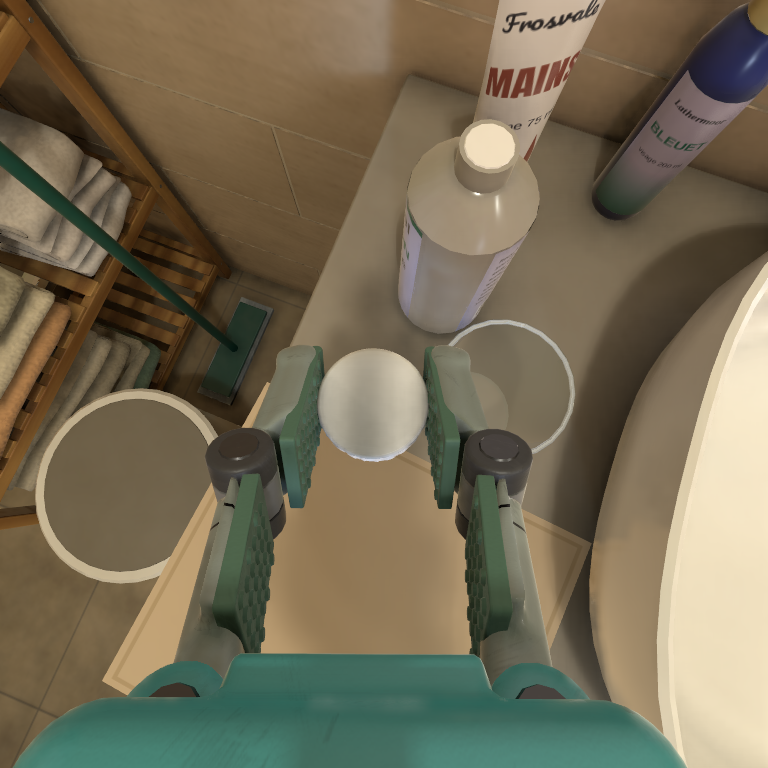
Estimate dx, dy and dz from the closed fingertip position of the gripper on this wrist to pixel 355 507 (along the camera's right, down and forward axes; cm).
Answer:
(-1.7, 8.3, 19.7)

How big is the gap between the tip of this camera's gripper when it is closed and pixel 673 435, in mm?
161

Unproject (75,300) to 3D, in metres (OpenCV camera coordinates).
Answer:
(-0.684, -0.185, 1.022)

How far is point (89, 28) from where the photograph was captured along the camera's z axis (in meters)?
0.500

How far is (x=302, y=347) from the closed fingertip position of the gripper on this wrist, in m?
0.027

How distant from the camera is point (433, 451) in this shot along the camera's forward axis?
12.1 cm

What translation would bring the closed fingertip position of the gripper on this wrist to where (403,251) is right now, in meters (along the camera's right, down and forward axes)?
(0.015, -0.086, 0.142)

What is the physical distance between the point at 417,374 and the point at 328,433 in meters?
0.031

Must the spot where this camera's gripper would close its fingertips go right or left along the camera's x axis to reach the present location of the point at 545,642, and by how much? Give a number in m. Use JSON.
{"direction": "right", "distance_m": 0.030}

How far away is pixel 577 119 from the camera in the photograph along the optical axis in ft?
1.260

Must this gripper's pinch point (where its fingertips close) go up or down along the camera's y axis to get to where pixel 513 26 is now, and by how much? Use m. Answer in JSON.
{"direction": "up", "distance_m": 0.173}

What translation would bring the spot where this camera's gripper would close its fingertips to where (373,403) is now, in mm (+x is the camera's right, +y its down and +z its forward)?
(0, -1, -4)

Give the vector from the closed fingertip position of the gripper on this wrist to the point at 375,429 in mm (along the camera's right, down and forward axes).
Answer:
(1, 7, -5)

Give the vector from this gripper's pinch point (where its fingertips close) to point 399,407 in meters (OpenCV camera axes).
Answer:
(0.008, 0.000, -0.004)

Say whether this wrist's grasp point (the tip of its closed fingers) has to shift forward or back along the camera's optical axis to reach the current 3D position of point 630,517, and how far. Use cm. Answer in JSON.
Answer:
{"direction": "forward", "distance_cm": 9.5}

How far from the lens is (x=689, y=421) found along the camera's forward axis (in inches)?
8.14

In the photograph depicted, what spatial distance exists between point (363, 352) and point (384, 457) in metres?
0.031

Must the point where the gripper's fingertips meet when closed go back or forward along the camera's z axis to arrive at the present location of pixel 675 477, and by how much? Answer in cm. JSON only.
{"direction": "forward", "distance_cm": 6.5}

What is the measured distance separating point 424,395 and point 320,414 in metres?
0.030

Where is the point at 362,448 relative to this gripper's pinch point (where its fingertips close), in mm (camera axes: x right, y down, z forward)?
(-3, 12, -6)
